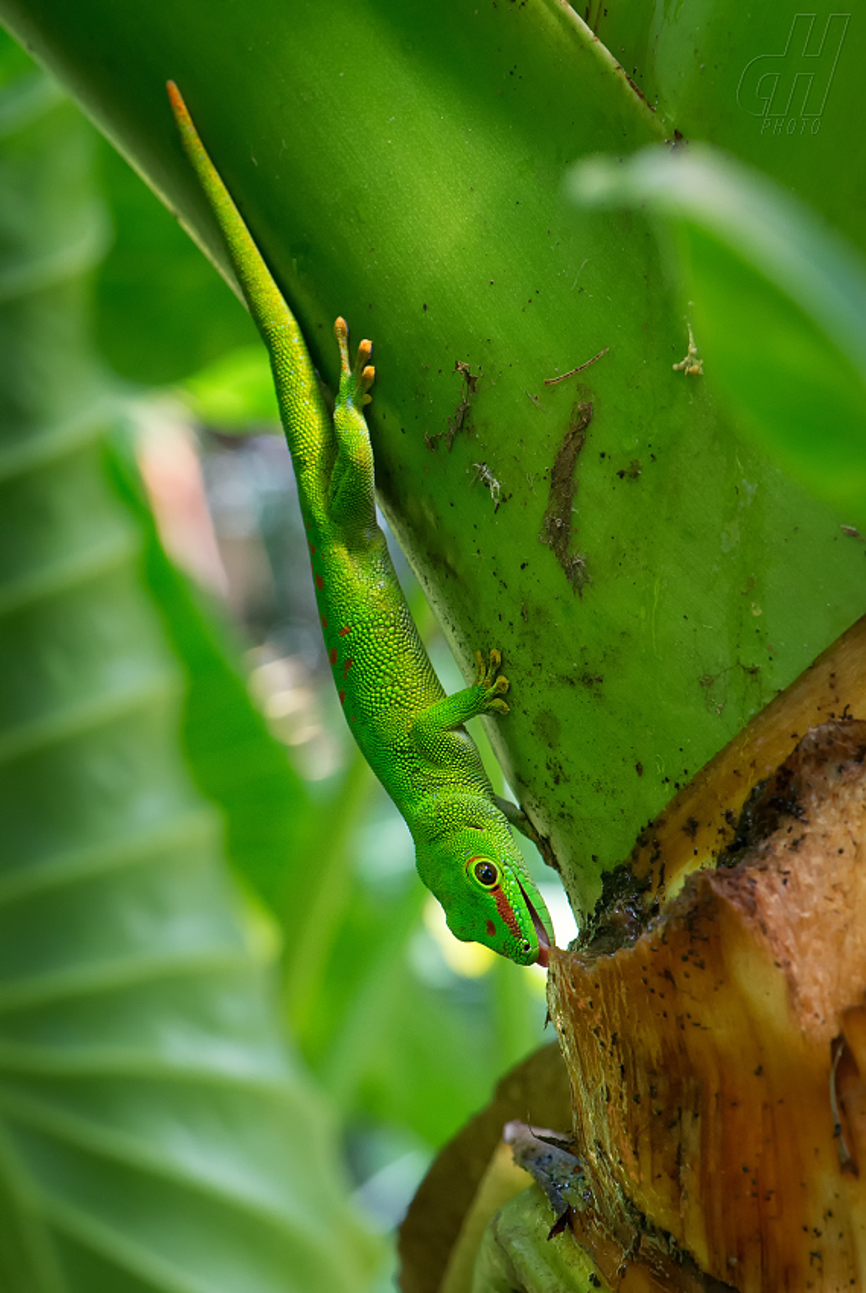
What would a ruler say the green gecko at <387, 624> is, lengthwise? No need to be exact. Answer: 0.22 meters
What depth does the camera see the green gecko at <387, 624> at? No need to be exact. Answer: 0.37 meters
